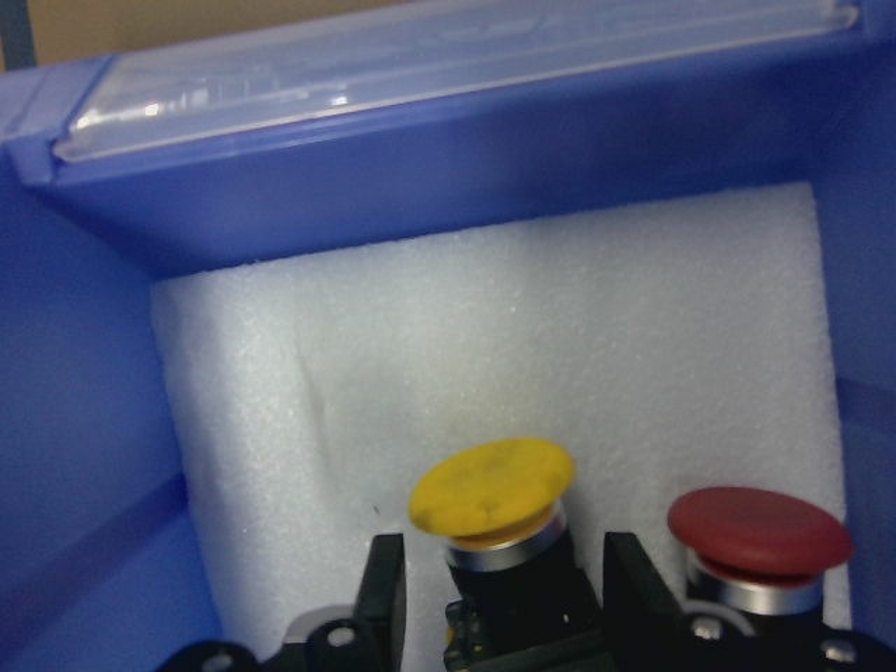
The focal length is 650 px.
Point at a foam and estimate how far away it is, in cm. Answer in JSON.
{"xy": [648, 336], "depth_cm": 17.0}
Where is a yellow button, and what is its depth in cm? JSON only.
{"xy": [490, 489], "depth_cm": 14.7}
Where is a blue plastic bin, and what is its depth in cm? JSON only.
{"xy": [440, 118], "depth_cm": 13.1}
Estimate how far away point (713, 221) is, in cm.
16.8
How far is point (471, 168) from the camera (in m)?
0.15
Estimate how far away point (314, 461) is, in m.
0.17
